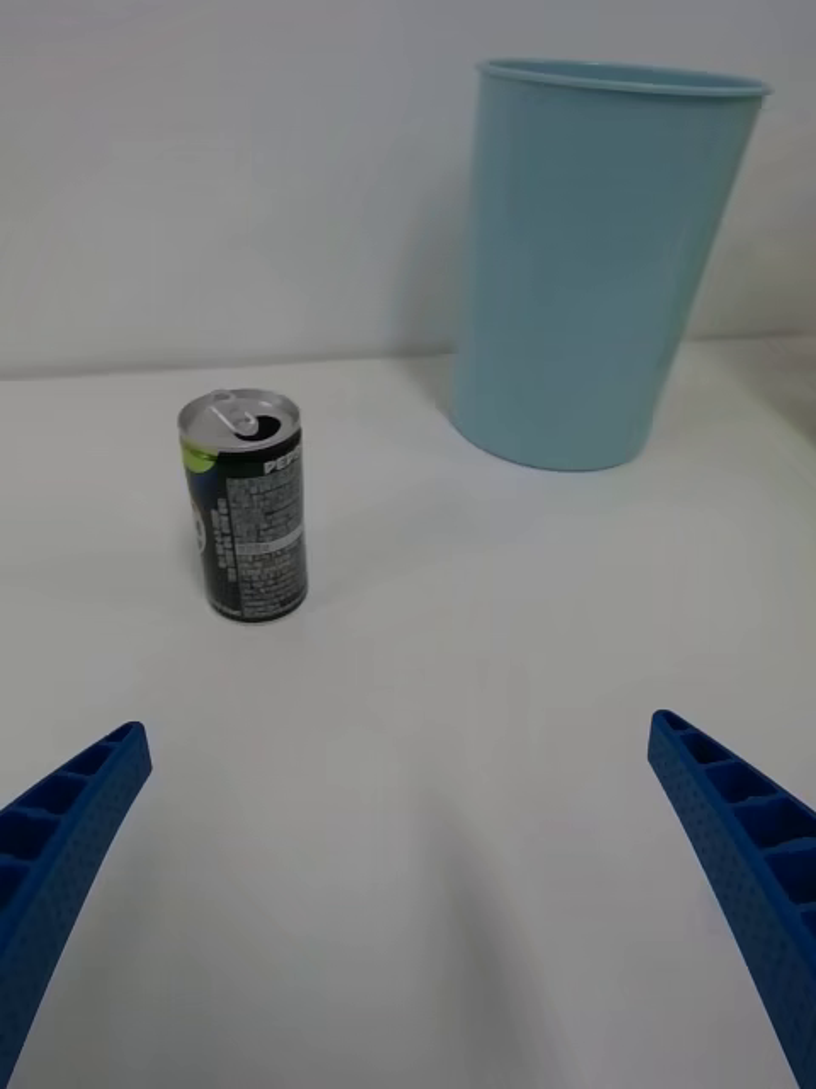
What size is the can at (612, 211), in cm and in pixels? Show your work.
True size ≈ 26.7 cm
Endpoints: (590, 470), (625, 65)
Apparent size = √((625 − 590)² + (470 − 65)²) = 407 px
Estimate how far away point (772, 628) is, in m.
0.350
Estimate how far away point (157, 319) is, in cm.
52.6
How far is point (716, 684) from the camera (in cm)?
31.6
